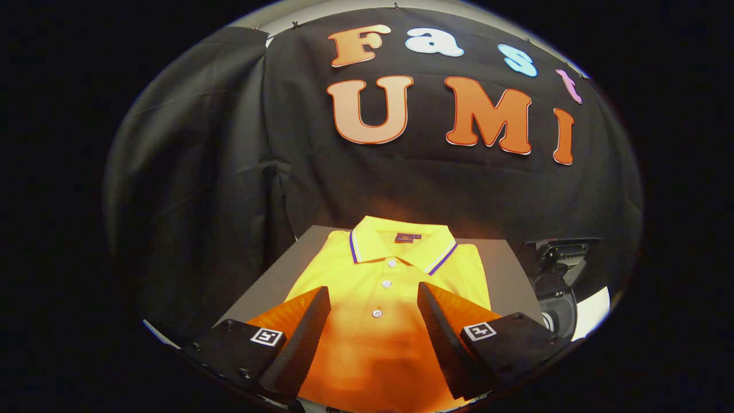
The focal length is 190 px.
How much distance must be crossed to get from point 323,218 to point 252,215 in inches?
14.66

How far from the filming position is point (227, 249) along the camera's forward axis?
600mm

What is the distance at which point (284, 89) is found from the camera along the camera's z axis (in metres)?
0.578

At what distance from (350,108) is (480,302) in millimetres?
788

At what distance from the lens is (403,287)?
8.25 inches

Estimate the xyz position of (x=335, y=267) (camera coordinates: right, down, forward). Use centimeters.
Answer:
(-5.2, 8.6, 25.4)

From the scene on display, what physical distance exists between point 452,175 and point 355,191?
0.425 metres

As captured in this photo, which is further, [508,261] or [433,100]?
[433,100]

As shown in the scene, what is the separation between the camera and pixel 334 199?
34.97 inches

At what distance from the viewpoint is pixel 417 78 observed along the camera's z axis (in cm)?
51.0

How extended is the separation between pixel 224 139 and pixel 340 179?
0.552 meters

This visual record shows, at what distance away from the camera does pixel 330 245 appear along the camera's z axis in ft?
1.030

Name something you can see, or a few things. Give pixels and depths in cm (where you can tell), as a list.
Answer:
- tabletop [504,270]: 23.9 cm
- wall cloth [229,172]: 54.5 cm
- machine [559,287]
- folded shirt [385,275]: 23.3 cm

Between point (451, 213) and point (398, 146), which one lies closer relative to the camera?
point (398, 146)

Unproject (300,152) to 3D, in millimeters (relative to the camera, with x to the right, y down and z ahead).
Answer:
(-316, -314, 756)

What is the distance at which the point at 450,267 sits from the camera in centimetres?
24.7

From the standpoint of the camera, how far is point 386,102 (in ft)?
1.941
